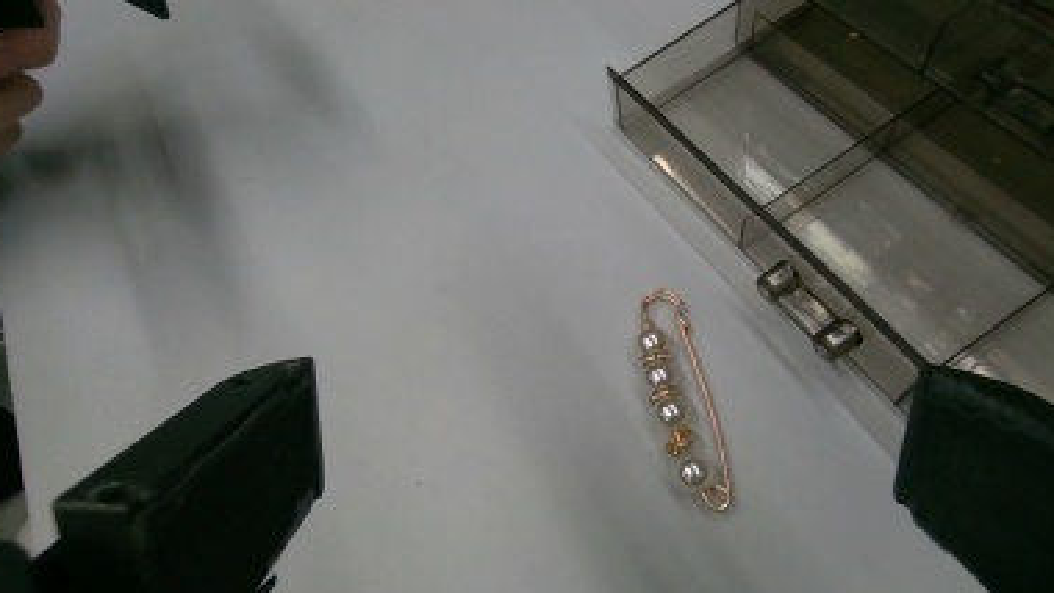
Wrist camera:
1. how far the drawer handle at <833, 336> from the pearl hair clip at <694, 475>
The distance is about 5.8cm.
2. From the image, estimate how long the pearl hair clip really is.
7.5cm end to end.
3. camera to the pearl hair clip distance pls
I'd estimate 17.7cm.
